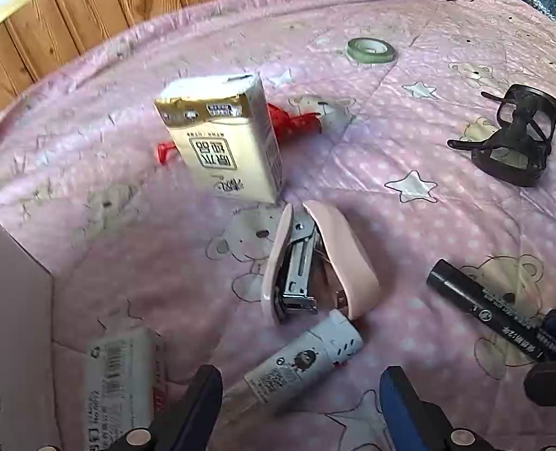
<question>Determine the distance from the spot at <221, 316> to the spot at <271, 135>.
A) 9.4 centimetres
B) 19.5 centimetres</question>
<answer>A</answer>
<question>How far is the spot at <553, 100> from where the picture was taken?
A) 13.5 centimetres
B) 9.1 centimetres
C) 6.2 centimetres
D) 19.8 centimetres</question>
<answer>D</answer>
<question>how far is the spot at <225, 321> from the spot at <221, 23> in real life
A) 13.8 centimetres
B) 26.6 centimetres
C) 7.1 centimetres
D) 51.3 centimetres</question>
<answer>D</answer>
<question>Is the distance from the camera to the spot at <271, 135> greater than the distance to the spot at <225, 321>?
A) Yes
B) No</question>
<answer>A</answer>
